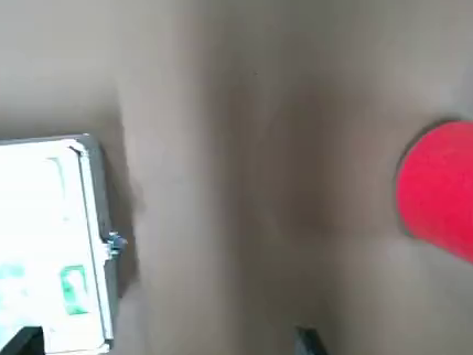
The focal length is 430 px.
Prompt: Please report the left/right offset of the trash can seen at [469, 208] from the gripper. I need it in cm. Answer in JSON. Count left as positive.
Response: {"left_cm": -30.6}

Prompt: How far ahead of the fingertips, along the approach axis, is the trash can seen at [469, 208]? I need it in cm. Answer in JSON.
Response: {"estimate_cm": 32.1}

